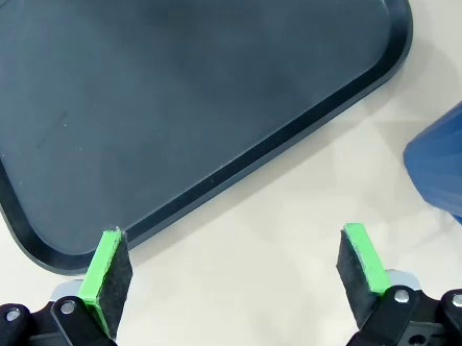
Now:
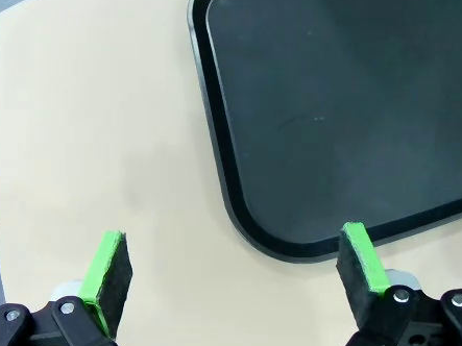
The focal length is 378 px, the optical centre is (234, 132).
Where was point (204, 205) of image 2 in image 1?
[13, 239]
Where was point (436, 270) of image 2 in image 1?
[244, 244]
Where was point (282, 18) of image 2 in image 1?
[22, 38]
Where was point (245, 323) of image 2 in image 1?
hidden
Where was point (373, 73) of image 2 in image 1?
[110, 52]
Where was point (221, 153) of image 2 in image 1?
out of view
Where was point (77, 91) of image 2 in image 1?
out of view
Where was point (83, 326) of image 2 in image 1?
on the gripper
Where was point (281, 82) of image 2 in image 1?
[31, 103]
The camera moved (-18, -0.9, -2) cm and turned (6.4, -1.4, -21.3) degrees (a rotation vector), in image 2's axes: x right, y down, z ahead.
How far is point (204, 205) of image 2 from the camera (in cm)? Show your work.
Match in image 1: (13, 239)
Lens distortion: too large to triangulate
Estimated depth ≈ 28.5 cm
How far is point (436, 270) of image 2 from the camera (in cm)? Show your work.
Match in image 1: (244, 244)
Lens distortion: too large to triangulate
Estimated depth ≈ 25.6 cm
